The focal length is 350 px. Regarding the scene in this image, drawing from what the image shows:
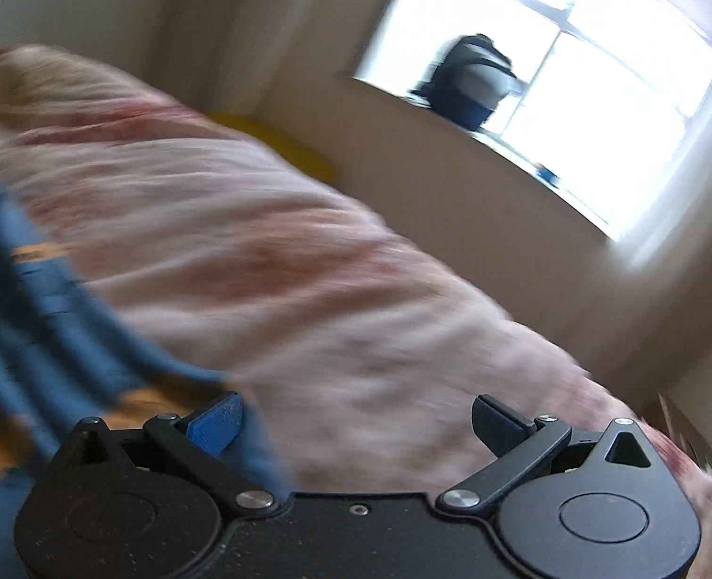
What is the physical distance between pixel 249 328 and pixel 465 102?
1551 millimetres

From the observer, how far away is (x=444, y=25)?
1.544 m

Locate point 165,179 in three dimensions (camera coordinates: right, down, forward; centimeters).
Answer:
(-14.1, -8.3, 22.5)

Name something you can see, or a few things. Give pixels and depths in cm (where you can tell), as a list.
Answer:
- pants [39, 318]
- bedspread [355, 295]: 21.3 cm

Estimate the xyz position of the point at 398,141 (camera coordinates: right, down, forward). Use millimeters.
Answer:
(186, -650, 1443)

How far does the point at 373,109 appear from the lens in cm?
143.5

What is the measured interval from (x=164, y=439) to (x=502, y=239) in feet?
4.892

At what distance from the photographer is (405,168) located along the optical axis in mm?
1474

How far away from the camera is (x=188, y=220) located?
0.207 m

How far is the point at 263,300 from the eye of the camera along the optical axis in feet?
0.625

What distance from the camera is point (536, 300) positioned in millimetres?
1402

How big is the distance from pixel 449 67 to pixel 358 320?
5.065 feet

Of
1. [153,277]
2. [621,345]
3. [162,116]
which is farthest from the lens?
[621,345]

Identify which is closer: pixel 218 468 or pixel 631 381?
pixel 218 468

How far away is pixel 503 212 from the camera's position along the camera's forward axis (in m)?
1.341

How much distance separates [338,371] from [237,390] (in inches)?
2.04

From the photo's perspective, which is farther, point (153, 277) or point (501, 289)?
point (501, 289)

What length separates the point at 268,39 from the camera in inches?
54.11
